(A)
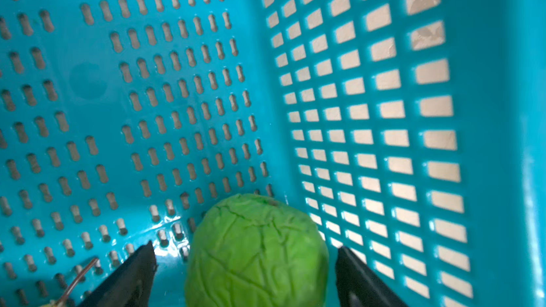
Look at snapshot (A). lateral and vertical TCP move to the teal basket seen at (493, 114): right 3 inches / up 3 inches
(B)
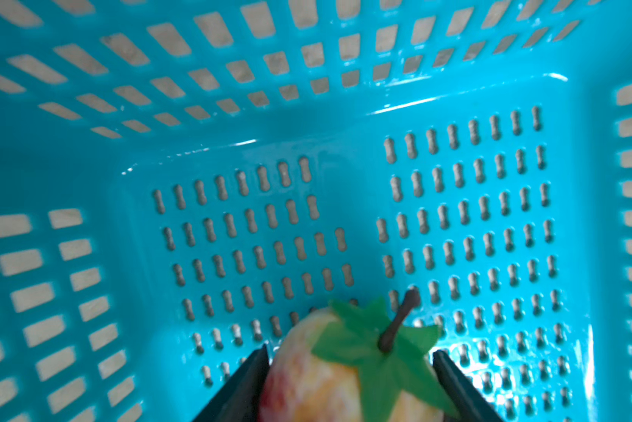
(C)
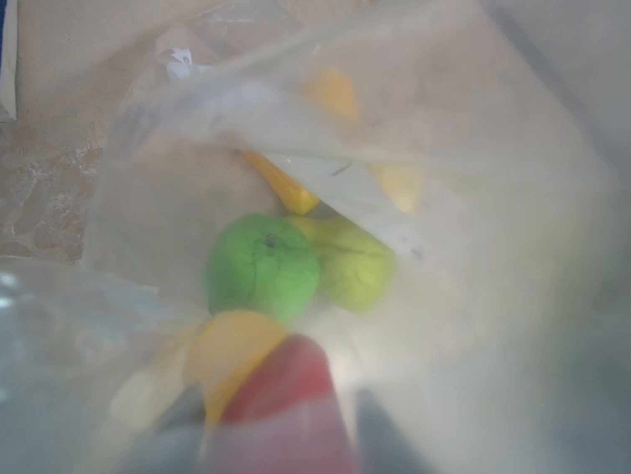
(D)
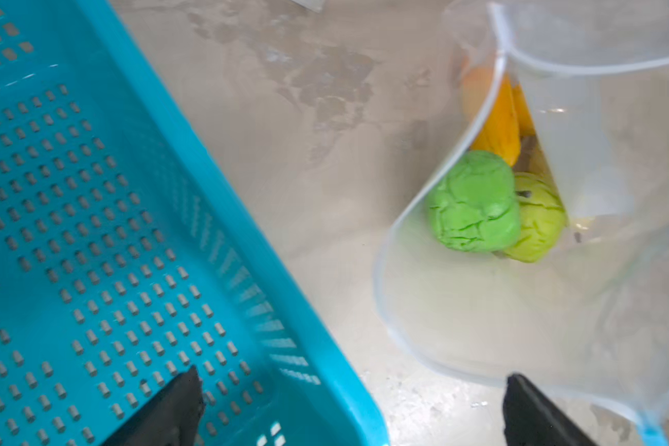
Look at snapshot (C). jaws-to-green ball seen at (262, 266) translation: left 0 inches / up 0 inches / forward 3 inches
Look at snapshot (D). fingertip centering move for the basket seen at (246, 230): left 2 inches / up 0 inches
